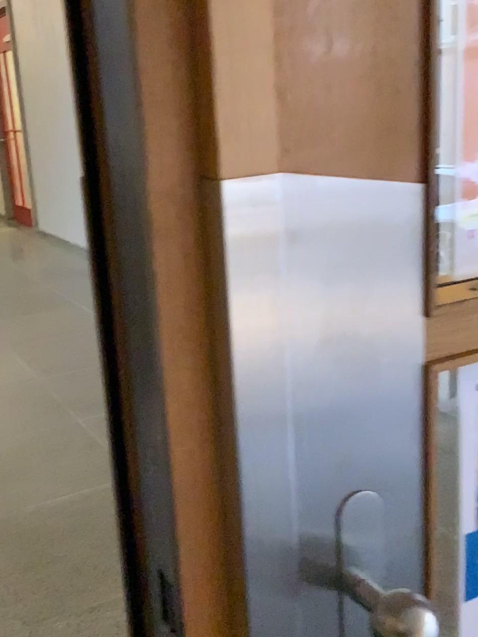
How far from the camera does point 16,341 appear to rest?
478 cm

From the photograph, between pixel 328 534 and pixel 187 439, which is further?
pixel 328 534

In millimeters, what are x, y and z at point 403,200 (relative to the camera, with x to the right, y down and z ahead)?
(120, -86, 592)

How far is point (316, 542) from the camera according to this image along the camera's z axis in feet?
2.05

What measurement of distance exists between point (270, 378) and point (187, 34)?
24 centimetres

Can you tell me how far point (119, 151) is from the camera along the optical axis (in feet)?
1.66

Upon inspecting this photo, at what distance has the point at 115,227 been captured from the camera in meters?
0.53

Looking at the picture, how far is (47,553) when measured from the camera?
8.40ft

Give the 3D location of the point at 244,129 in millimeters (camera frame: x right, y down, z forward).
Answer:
(4, -123, 523)

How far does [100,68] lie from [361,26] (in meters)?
0.19

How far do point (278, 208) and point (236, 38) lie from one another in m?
0.11

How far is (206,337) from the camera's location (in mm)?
525

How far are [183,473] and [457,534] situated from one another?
1.00 ft

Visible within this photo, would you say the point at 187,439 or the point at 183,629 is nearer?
the point at 187,439

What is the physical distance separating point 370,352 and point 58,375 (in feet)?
12.4

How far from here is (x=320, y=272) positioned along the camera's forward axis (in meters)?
0.58

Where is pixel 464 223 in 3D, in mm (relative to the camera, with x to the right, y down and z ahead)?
(183, -77, 660)

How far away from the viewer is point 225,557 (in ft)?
1.90

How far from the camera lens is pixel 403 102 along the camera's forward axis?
578mm

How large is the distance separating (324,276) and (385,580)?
26cm
